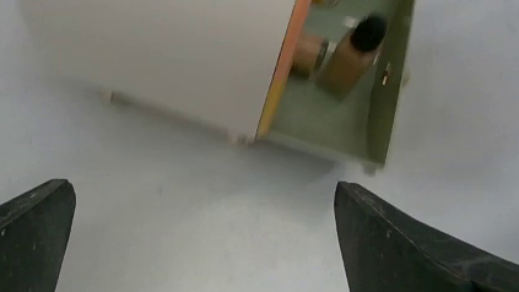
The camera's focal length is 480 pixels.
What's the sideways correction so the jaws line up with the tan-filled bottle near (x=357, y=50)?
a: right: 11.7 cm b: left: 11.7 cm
a
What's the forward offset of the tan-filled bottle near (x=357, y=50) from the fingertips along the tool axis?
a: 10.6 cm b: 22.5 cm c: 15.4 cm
b
